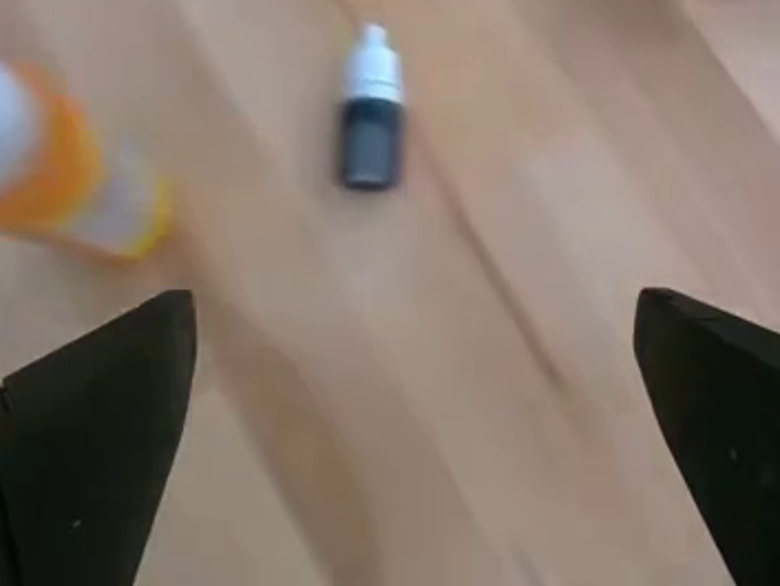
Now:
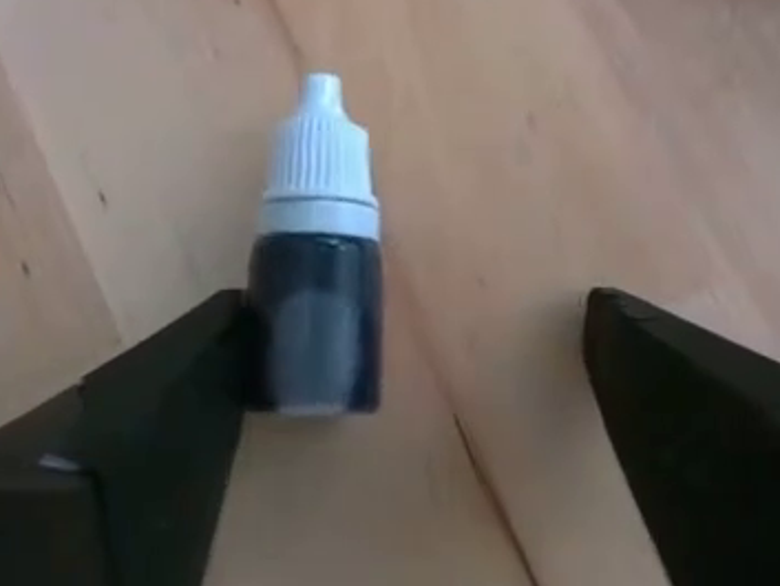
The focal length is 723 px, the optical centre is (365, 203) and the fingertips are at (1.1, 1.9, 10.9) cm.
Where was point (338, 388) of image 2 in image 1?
[380, 169]
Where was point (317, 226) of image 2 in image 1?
[370, 95]
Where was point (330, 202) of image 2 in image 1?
[378, 85]
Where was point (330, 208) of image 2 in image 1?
[377, 88]
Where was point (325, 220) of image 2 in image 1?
[374, 92]
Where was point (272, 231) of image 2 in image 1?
[346, 98]
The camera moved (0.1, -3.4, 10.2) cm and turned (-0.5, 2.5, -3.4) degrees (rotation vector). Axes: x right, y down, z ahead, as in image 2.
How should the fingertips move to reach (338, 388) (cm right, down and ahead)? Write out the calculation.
Same point in image 1: (380, 169)
Lens distortion: small
Without the rotation = (380, 169) rotated by (0.5, -2.5, 3.4) degrees = (351, 163)
Shift in y = 163 - 388 = -225 px
Pixels from centre = 163 - 203 = -40 px
Depth = (focal length * move down - pixels from centre * move ahead) / shift = (723 * (-3.4) - (-40) * 10.2) / (-225) = (-2458.2 - (-408)) / (-225) = -2050.2 / (-225) = 9.1 cm
Right of the camera = (x - centre x) * depth / focal length = (338 - 365) * 9.1 / 723 = -0.3 cm
Down from the camera = (y - centre y) * depth / focal length = (388 - 203) * 9.1 / 723 = 2.3 cm
Offset = (right, down, depth) - fingertips = (-0.3, 2.3, 9.1) - (1.1, 1.9, 10.9) = (-1.4, 0.4, -1.8) cm
Between the fingers? yes
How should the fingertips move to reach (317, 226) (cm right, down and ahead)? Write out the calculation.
Same point in image 1: (370, 95)
Lens distortion: small
Without the rotation = (370, 95) rotated by (0.5, -2.5, 3.4) degrees = (345, 88)
Shift in y = 88 - 226 = -138 px
Pixels from centre = 88 - 203 = -115 px
Depth = (focal length * move down - pixels from centre * move ahead) / shift = (723 * (-3.4) - (-115) * 10.2) / (-138) = (-2458.2 - (-1173)) / (-138) = -1285.2 / (-138) = 9.3 cm
Right of the camera = (x - centre x) * depth / focal length = (317 - 365) * 9.3 / 723 = -0.6 cm
Down from the camera = (y - centre y) * depth / focal length = (226 - 203) * 9.3 / 723 = 0.3 cm
Offset = (right, down, depth) - fingertips = (-0.6, 0.3, 9.3) - (1.1, 1.9, 10.9) = (-1.7, -1.6, -1.6) cm
Between the fingers? no
